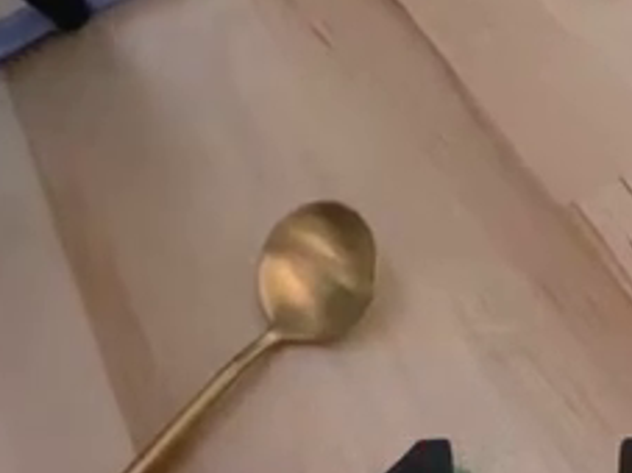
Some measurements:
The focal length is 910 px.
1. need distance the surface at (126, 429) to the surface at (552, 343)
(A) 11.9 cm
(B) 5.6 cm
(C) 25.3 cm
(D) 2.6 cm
(A) 11.9 cm
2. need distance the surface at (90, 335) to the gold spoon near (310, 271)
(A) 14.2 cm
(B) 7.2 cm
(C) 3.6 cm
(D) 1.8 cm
(B) 7.2 cm
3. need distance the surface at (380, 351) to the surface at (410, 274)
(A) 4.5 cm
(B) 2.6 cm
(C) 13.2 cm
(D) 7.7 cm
(B) 2.6 cm
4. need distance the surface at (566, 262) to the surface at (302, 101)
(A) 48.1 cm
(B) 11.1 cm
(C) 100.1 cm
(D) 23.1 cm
(B) 11.1 cm
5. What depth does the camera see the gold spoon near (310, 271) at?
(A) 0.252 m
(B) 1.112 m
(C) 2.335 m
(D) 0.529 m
(A) 0.252 m
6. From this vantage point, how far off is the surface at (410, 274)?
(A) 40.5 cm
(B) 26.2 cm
(B) 26.2 cm
